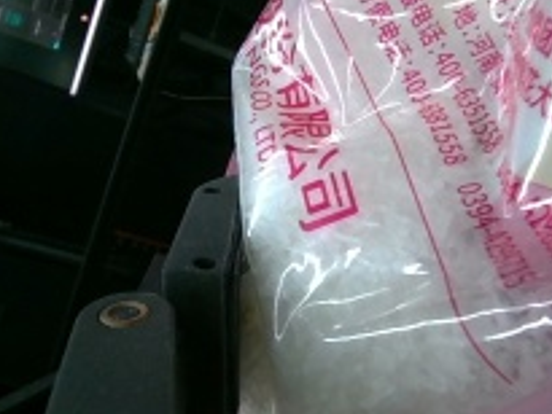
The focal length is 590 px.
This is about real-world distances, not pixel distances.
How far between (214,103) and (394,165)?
167.2 centimetres

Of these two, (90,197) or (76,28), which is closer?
(76,28)

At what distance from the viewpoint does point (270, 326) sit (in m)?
0.085

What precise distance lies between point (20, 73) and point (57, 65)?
0.151 meters

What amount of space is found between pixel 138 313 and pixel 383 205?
0.121ft

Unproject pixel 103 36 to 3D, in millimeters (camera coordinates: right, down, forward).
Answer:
(-497, -494, 1729)

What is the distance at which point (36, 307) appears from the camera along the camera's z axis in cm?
174.5

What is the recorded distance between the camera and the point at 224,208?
0.330ft

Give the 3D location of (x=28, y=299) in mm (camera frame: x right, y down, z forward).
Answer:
(-727, 275, 1738)

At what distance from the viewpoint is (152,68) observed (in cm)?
128.6

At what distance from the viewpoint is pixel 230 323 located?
0.084m

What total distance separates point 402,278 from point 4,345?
191.3 centimetres

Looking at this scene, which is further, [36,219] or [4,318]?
[36,219]

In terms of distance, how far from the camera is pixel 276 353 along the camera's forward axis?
0.084m

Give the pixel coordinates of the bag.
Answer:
[537, 173]

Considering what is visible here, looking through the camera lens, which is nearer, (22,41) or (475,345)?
(475,345)

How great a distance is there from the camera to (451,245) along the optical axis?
0.252ft

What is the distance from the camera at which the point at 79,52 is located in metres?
1.721
